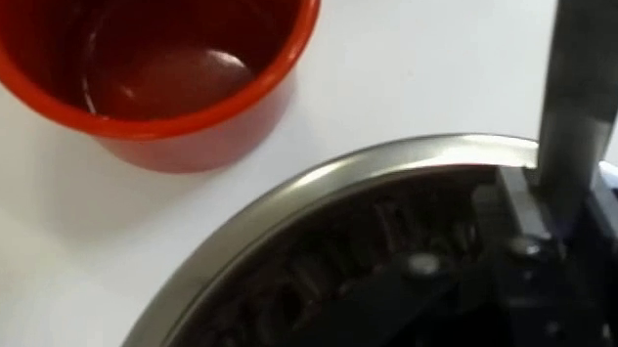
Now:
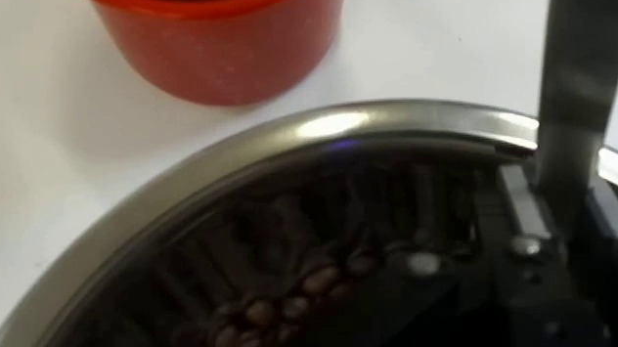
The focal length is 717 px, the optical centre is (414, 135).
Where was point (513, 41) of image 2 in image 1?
[461, 68]
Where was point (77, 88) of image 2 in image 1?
[52, 172]
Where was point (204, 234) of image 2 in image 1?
[215, 325]
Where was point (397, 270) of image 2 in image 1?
on the gripper
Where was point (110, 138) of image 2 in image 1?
[93, 217]
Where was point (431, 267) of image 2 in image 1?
on the gripper
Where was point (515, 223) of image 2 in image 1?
on the gripper
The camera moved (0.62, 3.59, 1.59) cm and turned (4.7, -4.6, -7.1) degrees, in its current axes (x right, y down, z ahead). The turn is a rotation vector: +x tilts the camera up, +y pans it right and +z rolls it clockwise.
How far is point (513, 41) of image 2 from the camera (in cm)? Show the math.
In image 1: (461, 68)
Lens distortion: small
Without the rotation = (461, 68) rotated by (-4.7, 4.6, 7.1) degrees = (523, 136)
Shift in y = 136 - 41 = 95 px
Pixels from centre = 136 - 135 = 1 px
Depth = (focal length * move down - pixels from centre * move ahead) / shift = (717 * 3.59 - 1 * 1.59) / 95 = (2574.03 - 1.59) / 95 = 2572.44 / 95 = 27.1 cm
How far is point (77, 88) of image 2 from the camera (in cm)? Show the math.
In image 1: (52, 172)
Lens distortion: small
Without the rotation = (52, 172) rotated by (-4.7, 4.6, 7.1) degrees = (115, 188)
Shift in y = 188 - 88 = 100 px
Pixels from centre = 188 - 135 = 53 px
Depth = (focal length * move down - pixels from centre * move ahead) / shift = (717 * 3.59 - 53 * 1.59) / 100 = (2574.03 - 84.27) / 100 = 2489.76 / 100 = 24.9 cm
